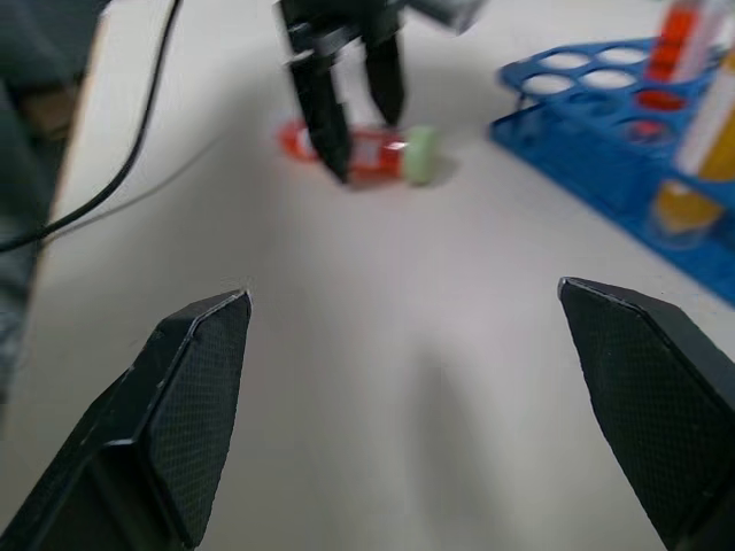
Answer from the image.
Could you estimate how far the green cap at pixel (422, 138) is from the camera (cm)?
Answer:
It's about 26.6 cm away.
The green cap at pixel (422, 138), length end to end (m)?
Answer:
It's about 0.034 m long.
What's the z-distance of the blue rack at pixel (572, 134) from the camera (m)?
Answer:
0.250 m or so.
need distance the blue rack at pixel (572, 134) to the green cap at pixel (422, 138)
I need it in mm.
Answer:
Around 83 mm, point to point.
